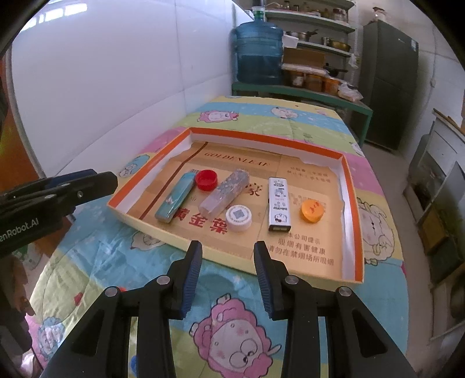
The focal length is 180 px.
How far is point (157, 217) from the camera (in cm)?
20.9
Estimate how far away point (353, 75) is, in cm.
119.6
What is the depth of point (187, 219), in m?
0.214
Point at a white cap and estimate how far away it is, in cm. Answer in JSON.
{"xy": [238, 214], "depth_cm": 20.0}
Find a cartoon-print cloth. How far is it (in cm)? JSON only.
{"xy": [228, 336], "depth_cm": 12.3}
